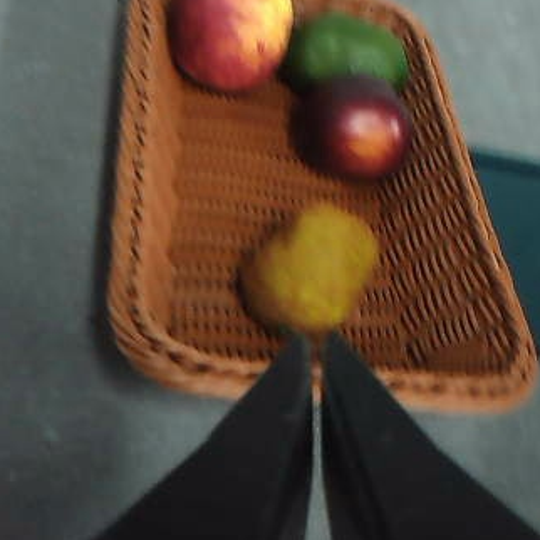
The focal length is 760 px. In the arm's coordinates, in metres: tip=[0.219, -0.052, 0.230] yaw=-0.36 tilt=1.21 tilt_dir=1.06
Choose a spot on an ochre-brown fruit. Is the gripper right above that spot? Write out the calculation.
Ochre-brown fruit: at (309, 267)
Where the gripper would land: below the image
Gap right in the image ≈ 0.052 m
Gap up in the image ≈ 0.151 m
Image right, in the arm's axes = (cos(yaw), sin(yaw)) = (cos(-0.36), sin(-0.36)) = (0.936, -0.352)
Image up, in the arm's axes = (-sin(yaw), cos(yaw)) = (0.352, 0.936)
Move = gap right × image right + gap up × image up = 0.052 × (0.936, -0.352) + 0.151 × (0.352, 0.936) = (0.102, 0.123) m
Target = tip + move = (0.219, -0.052) + (0.102, 0.123) = (0.321, 0.071) m
Distance to move = √(0.102² + 0.123²) = 0.160 m
Lined up (within 0.02 m)? 0.160 ≥ 0.02, so no
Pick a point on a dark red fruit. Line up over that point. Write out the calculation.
Dark red fruit: at (356, 126)
Where the gripper would land: below the image
Gap right in the image ≈ 0.076 m
Gap up in the image ≈ 0.253 m
Image right, in the arm's axes = (cos(yaw), sin(yaw)) = (cos(-0.36), sin(-0.36)) = (0.936, -0.352)
Image up, in the arm's axes = (-sin(yaw), cos(yaw)) = (0.352, 0.936)
Move = gap right × image right + gap up × image up = 0.076 × (0.936, -0.352) + 0.253 × (0.352, 0.936) = (0.160, 0.210) m
Target = tip + move = (0.219, -0.052) + (0.160, 0.210) = (0.379, 0.158) m
Distance to move = √(0.160² + 0.210²) = 0.264 m
Lined up before the move (within 0.02 m)? 0.264 ≥ 0.02, so no
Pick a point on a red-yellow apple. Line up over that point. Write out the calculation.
Red-yellow apple: at (230, 20)
Where the gripper would land: below the image
Gap right in the image ≈ -0.004 m
Gap up in the image ≈ 0.290 m
Image right, in the arm's axes = (cos(yaw), sin(yaw)) = (cos(-0.36), sin(-0.36)) = (0.936, -0.352)
Image up, in the arm's axes = (-sin(yaw), cos(yaw)) = (0.352, 0.936)
Move = gap right × image right + gap up × image up = -0.004 × (0.936, -0.352) + 0.290 × (0.352, 0.936) = (0.098, 0.273) m
Target = tip + move = (0.219, -0.052) + (0.098, 0.273) = (0.317, 0.221) m
Distance to move = √(0.098² + 0.273²) = 0.290 m
Lined up before the move (within 0.02 m)? 0.290 ≥ 0.02, so no
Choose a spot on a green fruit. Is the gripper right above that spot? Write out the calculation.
Green fruit: at (342, 49)
Where the gripper would land: below the image
Gap right in the image ≈ 0.068 m
Gap up in the image ≈ 0.314 m
Image right, in the arm's axes = (cos(yaw), sin(yaw)) = (cos(-0.36), sin(-0.36)) = (0.936, -0.352)
Image up, in the arm's axes = (-sin(yaw), cos(yaw)) = (0.352, 0.936)
Move = gap right × image right + gap up × image up = 0.068 × (0.936, -0.352) + 0.314 × (0.352, 0.936) = (0.174, 0.270) m
Target = tip + move = (0.219, -0.052) + (0.174, 0.270) = (0.393, 0.218) m
Distance to move = √(0.174² + 0.270²) = 0.321 m
Lined up (within 0.02 m)? 0.321 ≥ 0.02, so no
